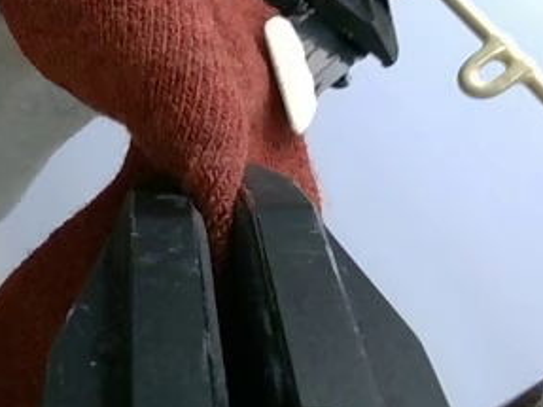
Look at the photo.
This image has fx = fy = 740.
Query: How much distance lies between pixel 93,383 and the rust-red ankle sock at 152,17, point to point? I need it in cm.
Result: 4.4
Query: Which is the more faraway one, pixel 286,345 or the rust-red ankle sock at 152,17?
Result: rust-red ankle sock at 152,17
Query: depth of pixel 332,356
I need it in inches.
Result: 2.6
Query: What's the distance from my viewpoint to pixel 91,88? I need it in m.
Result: 0.091
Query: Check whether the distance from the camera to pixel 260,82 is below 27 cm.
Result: Yes
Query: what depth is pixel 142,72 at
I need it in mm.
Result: 86
